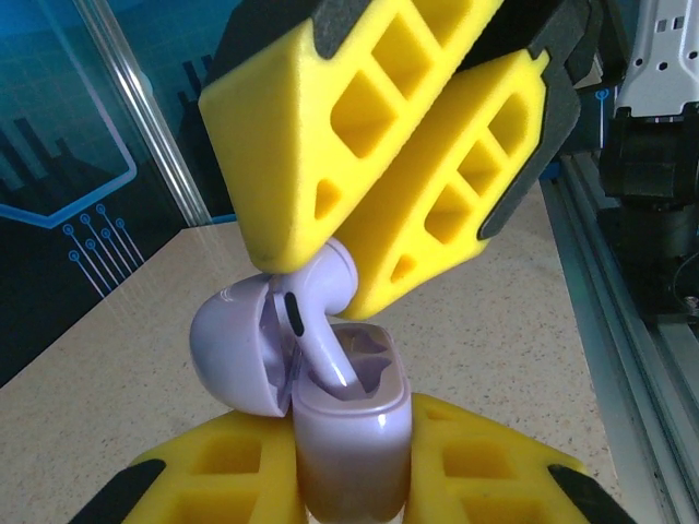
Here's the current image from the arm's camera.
1. Tell me the distance between the camera and the point at (244, 386). (Unit: inches)
Maybe 2.5 inches.
2. Tell me the distance between the camera and the point at (43, 310). (Unit: inches)
Maybe 24.7 inches.
3. Tell me the distance between the camera and the point at (671, 110). (Unit: inches)
Maybe 13.0 inches.
